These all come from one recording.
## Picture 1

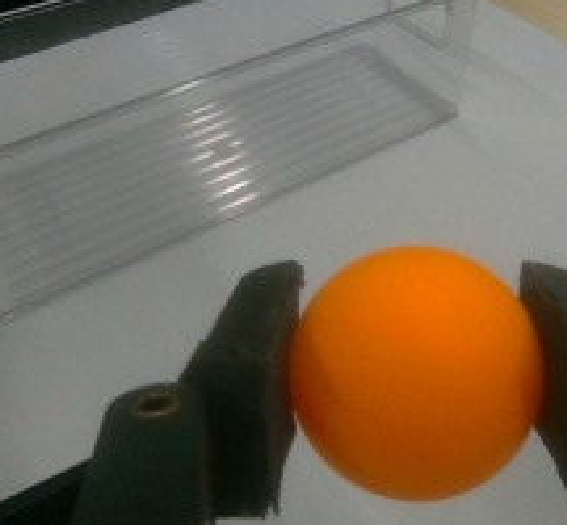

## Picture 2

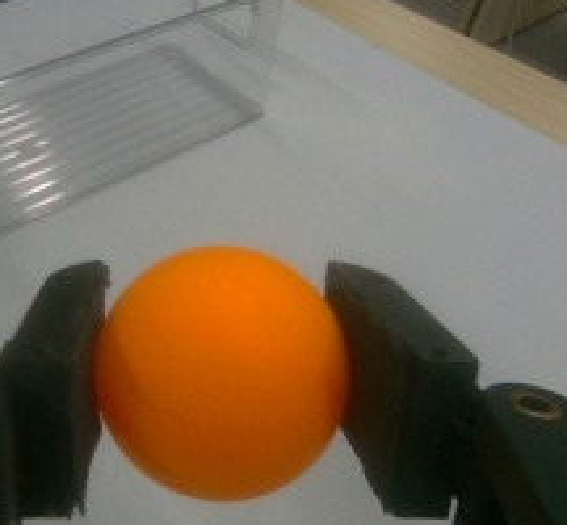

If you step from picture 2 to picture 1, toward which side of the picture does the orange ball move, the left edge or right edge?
Right edge.
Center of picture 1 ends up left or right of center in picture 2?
Left.
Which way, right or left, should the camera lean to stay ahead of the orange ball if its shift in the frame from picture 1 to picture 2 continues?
Left.
